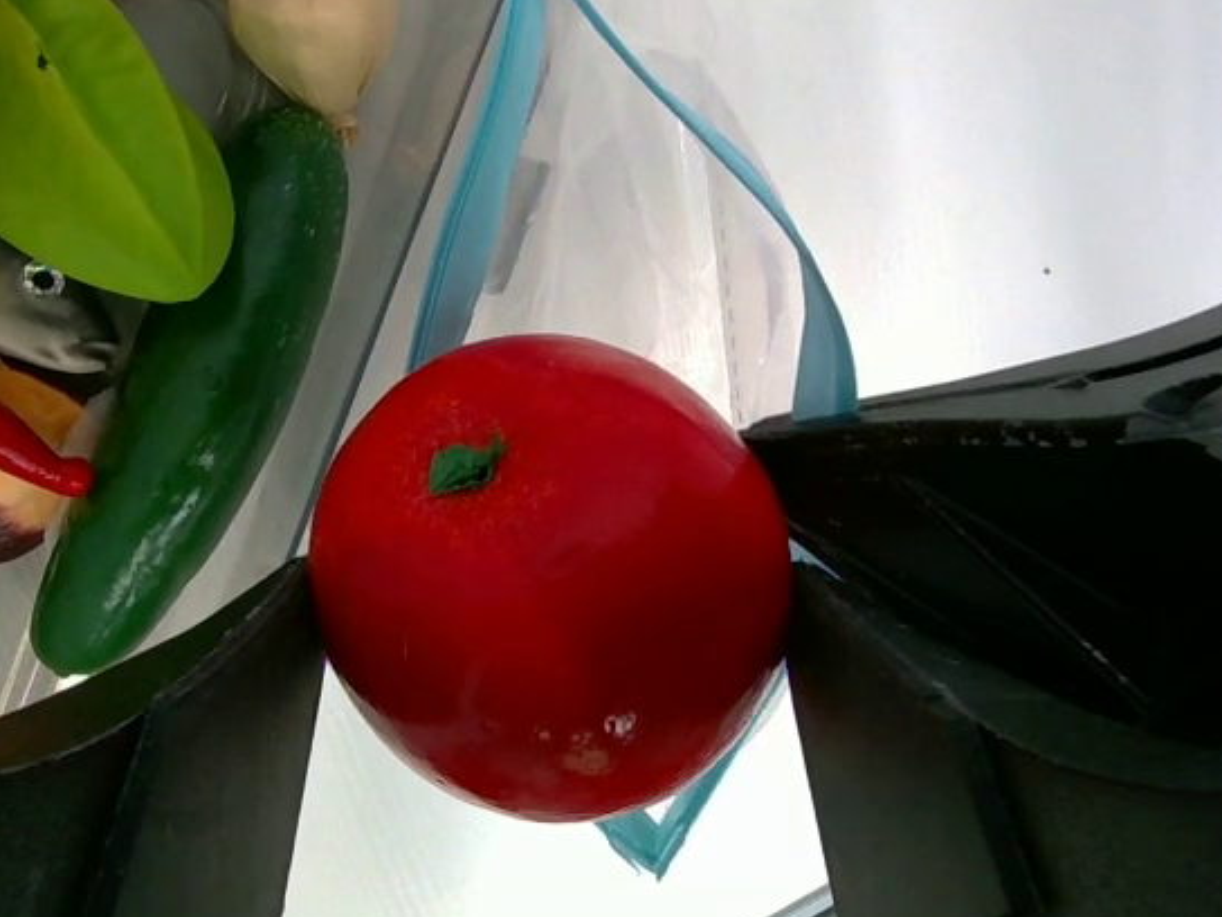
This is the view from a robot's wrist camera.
Operator: the red toy tomato how wide
Report lengths in cm.
Robot: 7 centimeters.
Operator: Tell me how far into the scene the zip-top bag sits, measured from the camera. Report lengths in cm.
Robot: 33 centimeters.
Operator: Which has the larger depth value, the cucumber or the red toy tomato?
Robot: The cucumber.
